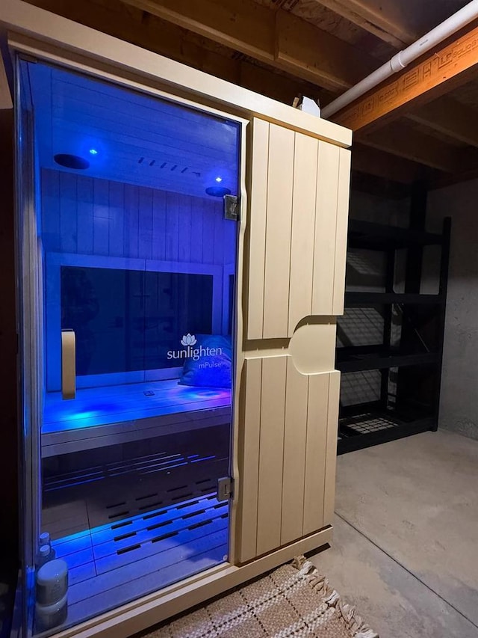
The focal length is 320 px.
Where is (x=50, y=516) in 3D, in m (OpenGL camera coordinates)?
(-0.81, -0.85, -1.39)

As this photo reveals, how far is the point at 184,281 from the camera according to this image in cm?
184

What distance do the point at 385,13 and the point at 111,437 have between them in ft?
6.98

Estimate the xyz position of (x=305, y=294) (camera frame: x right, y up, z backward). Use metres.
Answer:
(0.27, 0.10, -1.31)

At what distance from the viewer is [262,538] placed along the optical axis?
1.27m

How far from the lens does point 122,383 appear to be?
69.2 inches

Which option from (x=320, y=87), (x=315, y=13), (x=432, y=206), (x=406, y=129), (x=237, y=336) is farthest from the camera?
(x=432, y=206)

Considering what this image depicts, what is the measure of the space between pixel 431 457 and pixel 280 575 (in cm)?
161

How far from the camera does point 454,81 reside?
137 cm

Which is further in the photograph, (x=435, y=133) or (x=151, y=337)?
(x=435, y=133)

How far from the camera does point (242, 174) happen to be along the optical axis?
1152mm

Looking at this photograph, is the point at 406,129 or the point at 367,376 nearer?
the point at 406,129

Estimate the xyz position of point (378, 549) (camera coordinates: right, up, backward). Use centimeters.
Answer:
(63, -105, -147)

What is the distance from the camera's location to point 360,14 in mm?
1288

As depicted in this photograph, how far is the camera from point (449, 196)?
2816 millimetres

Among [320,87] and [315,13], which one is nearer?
[315,13]

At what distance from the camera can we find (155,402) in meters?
1.63

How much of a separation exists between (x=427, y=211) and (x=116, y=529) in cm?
337

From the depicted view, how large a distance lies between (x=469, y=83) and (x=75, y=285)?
2.45 m

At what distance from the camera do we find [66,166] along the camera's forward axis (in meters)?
1.58

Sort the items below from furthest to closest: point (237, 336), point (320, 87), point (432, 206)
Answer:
point (432, 206) > point (320, 87) > point (237, 336)

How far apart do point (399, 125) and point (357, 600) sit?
107 inches

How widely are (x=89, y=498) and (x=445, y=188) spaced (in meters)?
3.47
